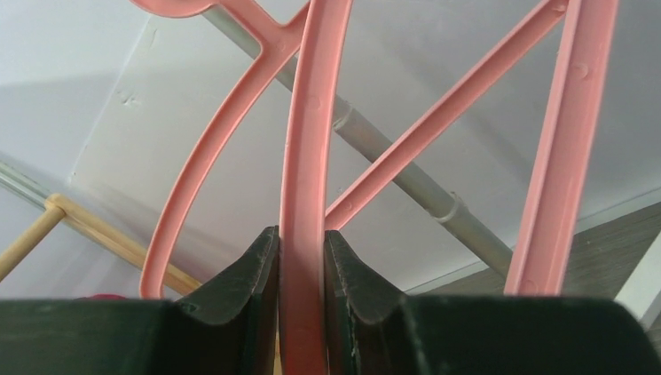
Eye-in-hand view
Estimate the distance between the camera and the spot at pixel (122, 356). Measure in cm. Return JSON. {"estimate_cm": 3.3}
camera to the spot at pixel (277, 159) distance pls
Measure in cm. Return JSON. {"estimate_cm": 57.6}
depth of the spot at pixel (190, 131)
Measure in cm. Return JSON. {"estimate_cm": 57.5}
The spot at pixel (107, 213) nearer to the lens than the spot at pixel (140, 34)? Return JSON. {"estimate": false}
